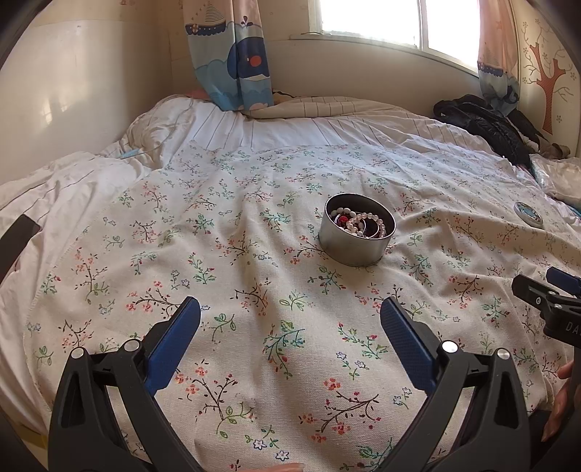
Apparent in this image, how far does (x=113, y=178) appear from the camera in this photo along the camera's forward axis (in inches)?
12.80

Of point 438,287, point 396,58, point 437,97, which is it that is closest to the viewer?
point 438,287

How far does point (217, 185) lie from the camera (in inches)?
15.89

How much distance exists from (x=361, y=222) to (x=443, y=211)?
15.3 cm

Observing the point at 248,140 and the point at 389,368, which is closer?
the point at 389,368

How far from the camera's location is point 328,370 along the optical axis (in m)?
0.146

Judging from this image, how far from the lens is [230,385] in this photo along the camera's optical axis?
0.156m

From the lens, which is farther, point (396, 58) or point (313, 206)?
point (396, 58)

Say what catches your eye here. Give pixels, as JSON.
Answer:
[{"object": "silver tin", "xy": [358, 230]}]

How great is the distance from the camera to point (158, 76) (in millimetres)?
770

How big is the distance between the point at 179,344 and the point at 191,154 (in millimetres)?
601

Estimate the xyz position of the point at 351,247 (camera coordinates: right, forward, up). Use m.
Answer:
(0.076, 0.260, -0.013)

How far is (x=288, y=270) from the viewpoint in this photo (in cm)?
26.2

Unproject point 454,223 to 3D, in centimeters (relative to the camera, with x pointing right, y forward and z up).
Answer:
(26.7, 28.8, 2.1)

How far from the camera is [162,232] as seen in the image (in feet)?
1.028

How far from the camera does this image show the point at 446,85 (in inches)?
32.74

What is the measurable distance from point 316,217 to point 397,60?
1.156 metres

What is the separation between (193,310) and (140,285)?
15.7cm
